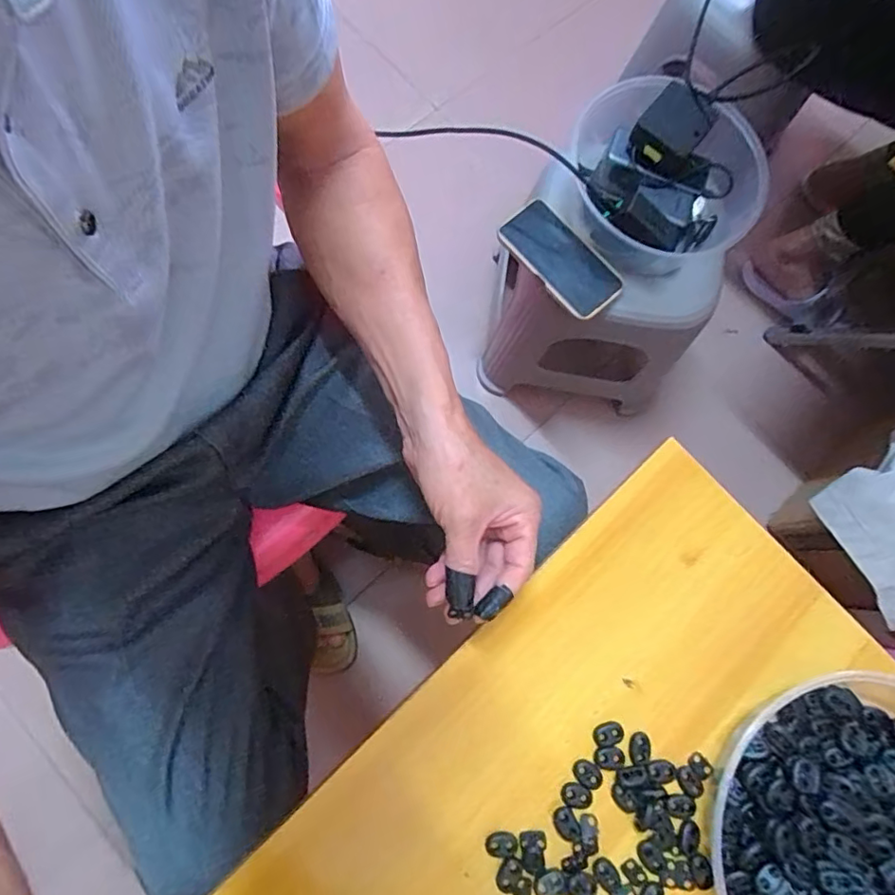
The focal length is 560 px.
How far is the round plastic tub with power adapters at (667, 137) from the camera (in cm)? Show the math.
Endpoints: (572, 160), (767, 160)
Real span ≈ 24.3 cm
Span in the image = 767 − 572 = 195 px
Depth = focal length × real span / span in the image = 560 × 24.3 / 195 = 69.8 cm
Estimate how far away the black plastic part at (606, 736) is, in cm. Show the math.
Endpoints: (592, 735), (624, 735)
Real span ≈ 2.3 cm
Span in the image = 624 − 592 = 32 px
Depth = focal length × real span / span in the image = 560 × 2.3 / 32 = 40.2 cm
